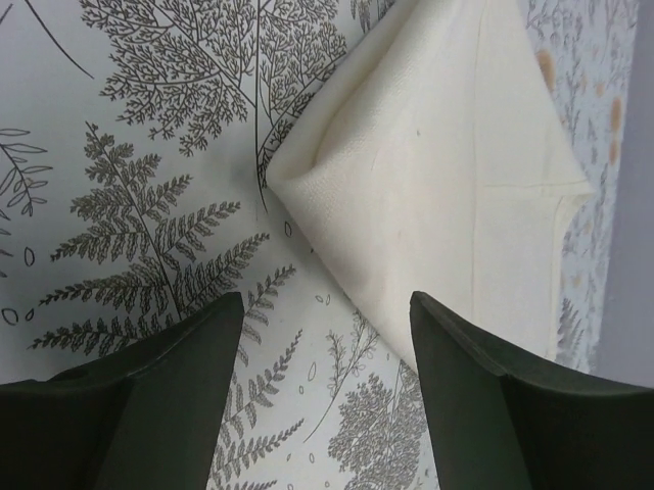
- Work out how far the point at 325,466 is from the camera's viewpoint. Report lengths in cm.
- 19.7 centimetres
- is the point at 170,31 behind the point at 566,357 depth-wise
(yes/no)
- no
- I need to know which of the point at 46,148 and the point at 370,216 is farther from the camera.
- the point at 370,216
